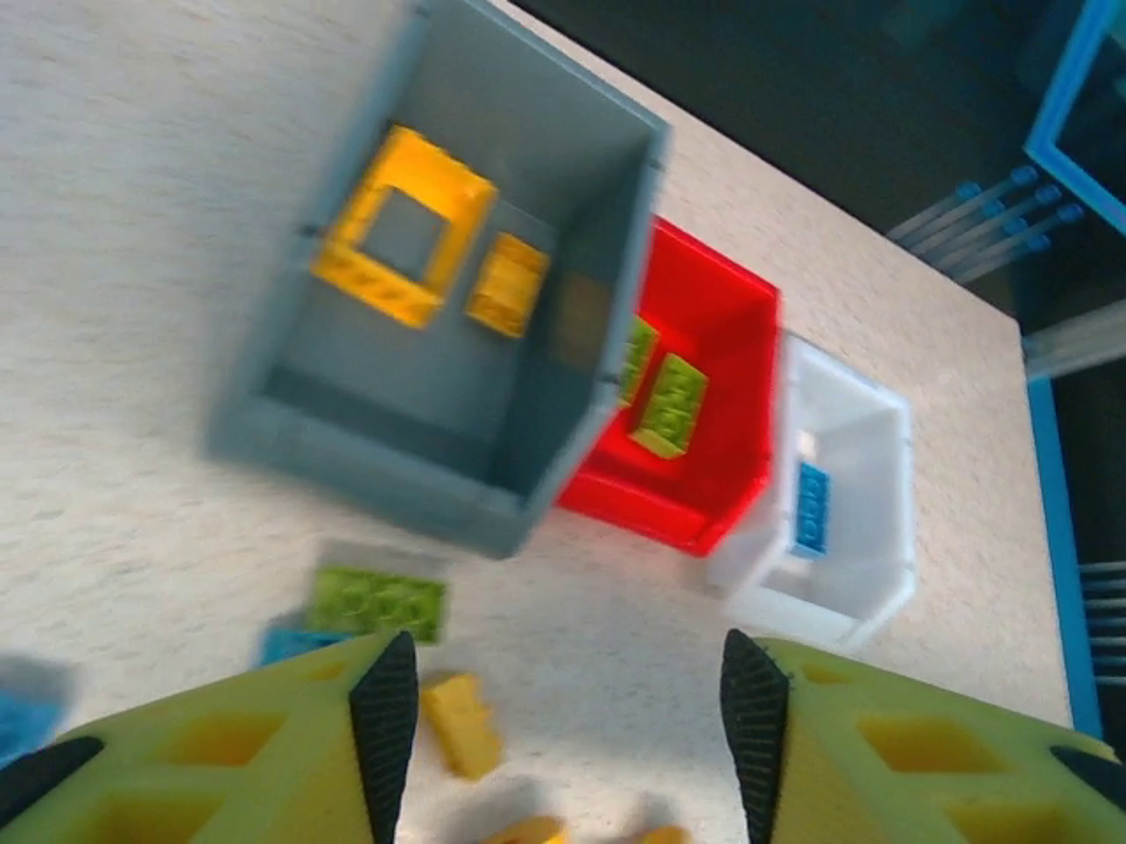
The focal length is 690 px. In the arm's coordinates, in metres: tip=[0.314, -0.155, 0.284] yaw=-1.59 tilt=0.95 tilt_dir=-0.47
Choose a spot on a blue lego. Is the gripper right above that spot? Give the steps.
Blue lego: pixel (813, 507)
Where the gripper would land: (265, 665)
Offset right in the image: about 0.351 m
Offset up in the image: about 0.112 m
Image right, in the arm's axes = (cos(yaw), sin(yaw)) = (cos(-1.59), sin(-1.59)) = (-0.019, -1.000)
Image up, in the arm's axes = (-sin(yaw), cos(yaw)) = (1.000, -0.019)
Move = offset right * image right + offset up * image up = 0.351 * (-0.019, -1.000) + 0.112 * (1.000, -0.019) = (0.105, -0.353) m
Goal = tip + move = (0.314, -0.155) + (0.105, -0.353) = (0.419, -0.508) m
Distance to move = sqrt(0.105^2 + (-0.353)^2) = 0.368 m
Lined up (within 0.02 m)? 0.368 >= 0.02, so no
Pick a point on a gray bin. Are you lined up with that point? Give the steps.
Gray bin: pixel (379, 465)
Where the gripper would land: (265, 665)
Offset right in the image: about 0.028 m
Offset up in the image: about 0.087 m
Image right, in the arm's axes = (cos(yaw), sin(yaw)) = (cos(-1.59), sin(-1.59)) = (-0.019, -1.000)
Image up, in the arm's axes = (-sin(yaw), cos(yaw)) = (1.000, -0.019)
Move = offset right * image right + offset up * image up = 0.028 * (-0.019, -1.000) + 0.087 * (1.000, -0.019) = (0.086, -0.030) m
Goal = tip + move = (0.314, -0.155) + (0.086, -0.030) = (0.400, -0.185) m
Distance to move = sqrt(0.086^2 + (-0.030)^2) = 0.091 m
Lined up (within 0.02 m)? 0.091 >= 0.02, so no
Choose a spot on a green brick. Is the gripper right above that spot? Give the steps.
Green brick: pixel (379, 603)
Where the gripper would land: (265, 665)
Offset right in the image: about 0.045 m
Offset up in the image: about 0.029 m
Image right, in the arm's axes = (cos(yaw), sin(yaw)) = (cos(-1.59), sin(-1.59)) = (-0.019, -1.000)
Image up, in the arm's axes = (-sin(yaw), cos(yaw)) = (1.000, -0.019)
Move = offset right * image right + offset up * image up = 0.045 * (-0.019, -1.000) + 0.029 * (1.000, -0.019) = (0.028, -0.046) m
Goal = tip + move = (0.314, -0.155) + (0.028, -0.046) = (0.342, -0.201) m
Distance to move = sqrt(0.028^2 + (-0.046)^2) = 0.054 m
Lined up (within 0.02 m)? 0.054 >= 0.02, so no
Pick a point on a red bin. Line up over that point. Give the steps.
Red bin: pixel (643, 510)
Where the gripper would land: (265, 665)
Offset right in the image: about 0.188 m
Offset up in the image: about 0.088 m
Image right, in the arm's axes = (cos(yaw), sin(yaw)) = (cos(-1.59), sin(-1.59)) = (-0.019, -1.000)
Image up, in the arm's axes = (-sin(yaw), cos(yaw)) = (1.000, -0.019)
Move = offset right * image right + offset up * image up = 0.188 * (-0.019, -1.000) + 0.088 * (1.000, -0.019) = (0.084, -0.190) m
Goal = tip + move = (0.314, -0.155) + (0.084, -0.190) = (0.398, -0.345) m
Distance to move = sqrt(0.084^2 + (-0.190)^2) = 0.208 m
Already lined up (within 0.02 m)? 0.208 >= 0.02, so no
